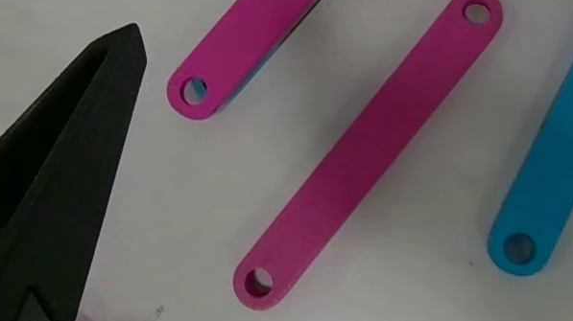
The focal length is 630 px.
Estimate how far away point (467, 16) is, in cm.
21.0
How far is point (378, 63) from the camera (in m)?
0.213
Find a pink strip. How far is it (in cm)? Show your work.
Location: (439, 60)
Edges: (346, 131), (389, 165)
Apparent size = sqrt((389 - 346)^2 + (165 - 131)^2) = 55 px
Physical size: about 1.7 cm
Depth = focal length * physical size / apparent size = 630 * 1.7 / 55 = 19.5 cm
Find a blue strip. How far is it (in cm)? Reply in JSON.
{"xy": [566, 147], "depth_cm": 19.3}
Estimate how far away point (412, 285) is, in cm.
20.0
